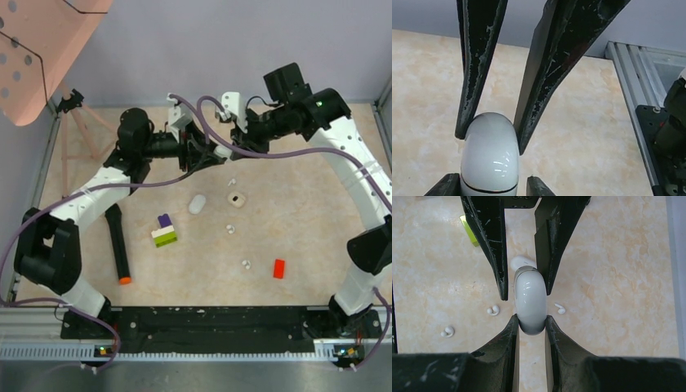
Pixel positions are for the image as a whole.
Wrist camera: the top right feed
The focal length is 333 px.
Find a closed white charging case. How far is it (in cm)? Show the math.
Pixel: (490, 173)
Edge pixels: (459, 175), (518, 175)
Size in the image = 518 - 459 = 59 px
Actual size ≈ 2.2 cm
Distance = focal length · actual size / size in the image = 333 · 2.2 / 59 = 12.4 cm
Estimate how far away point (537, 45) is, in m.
0.148
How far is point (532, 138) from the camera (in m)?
0.547
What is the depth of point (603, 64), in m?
0.713
